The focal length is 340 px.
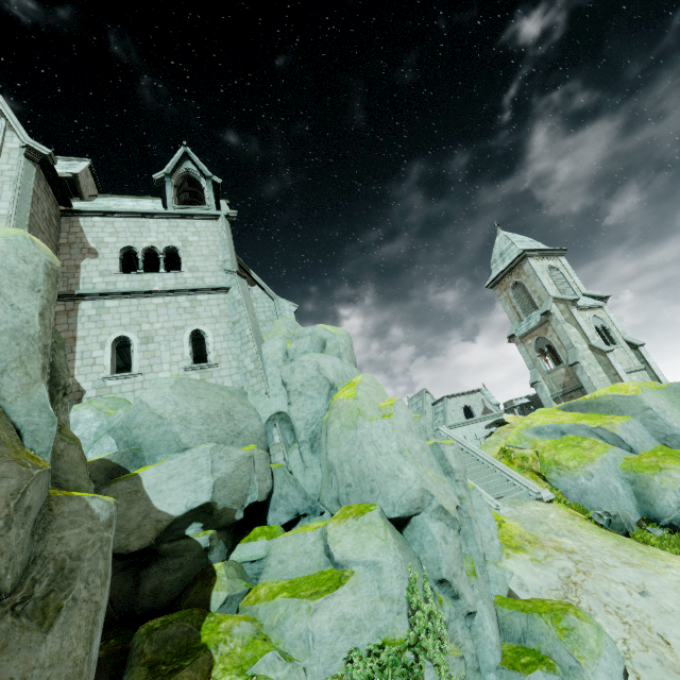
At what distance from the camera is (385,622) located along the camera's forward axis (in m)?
7.38

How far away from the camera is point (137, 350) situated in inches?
592

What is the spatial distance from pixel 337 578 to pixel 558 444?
1698 cm

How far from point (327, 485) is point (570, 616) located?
7220 millimetres

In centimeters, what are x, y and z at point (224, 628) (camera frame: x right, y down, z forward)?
(-247, 617, 727)

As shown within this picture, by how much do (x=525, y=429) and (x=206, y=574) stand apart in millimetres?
19350

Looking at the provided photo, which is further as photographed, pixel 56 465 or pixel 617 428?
pixel 617 428

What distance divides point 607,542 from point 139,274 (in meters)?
22.9

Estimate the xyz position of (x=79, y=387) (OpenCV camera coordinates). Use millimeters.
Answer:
(-10507, 1905, 13695)

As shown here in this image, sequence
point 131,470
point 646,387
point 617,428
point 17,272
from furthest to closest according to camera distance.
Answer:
point 646,387, point 617,428, point 131,470, point 17,272

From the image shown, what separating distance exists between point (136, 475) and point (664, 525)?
2126 centimetres

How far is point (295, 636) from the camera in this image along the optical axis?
7.00 meters

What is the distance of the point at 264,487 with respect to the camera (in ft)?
37.5

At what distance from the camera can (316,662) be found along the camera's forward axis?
21.9 ft

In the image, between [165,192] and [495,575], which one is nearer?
[495,575]

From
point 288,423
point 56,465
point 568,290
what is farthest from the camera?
point 568,290

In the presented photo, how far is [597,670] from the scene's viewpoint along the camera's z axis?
8.04m

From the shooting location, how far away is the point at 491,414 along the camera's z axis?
23.8 metres

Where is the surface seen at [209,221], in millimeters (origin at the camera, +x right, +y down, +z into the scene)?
(-7519, -6844, 19641)

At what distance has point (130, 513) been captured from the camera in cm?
890

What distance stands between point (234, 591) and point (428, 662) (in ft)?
15.5

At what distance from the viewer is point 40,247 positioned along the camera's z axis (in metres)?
4.96

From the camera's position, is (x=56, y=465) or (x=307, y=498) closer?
(x=56, y=465)
